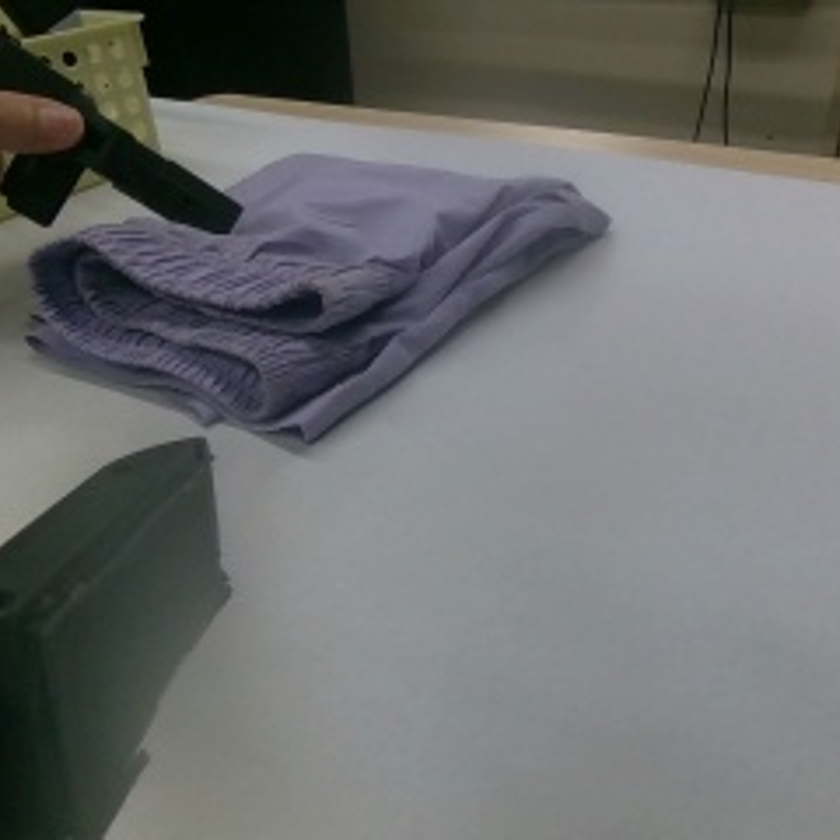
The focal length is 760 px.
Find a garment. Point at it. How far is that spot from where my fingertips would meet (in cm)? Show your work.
Where the fingertips would meet: pixel (545, 463), depth ≈ 11.2 cm
Garment: pixel (260, 323), depth ≈ 24.5 cm
Ahead = object depth - fingertip depth = 24.5 - 11.2 = 13.3 cm
Right of the fingertips ≈ -8.1 cm
Down from the fingertips ≈ -3.7 cm
Distance = √(ahead² + right² + down²) = √(13.3² + (-8.1)² + (-3.7)²) = 16.0 cm
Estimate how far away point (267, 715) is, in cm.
16.5
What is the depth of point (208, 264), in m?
0.266
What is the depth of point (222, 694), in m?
0.170
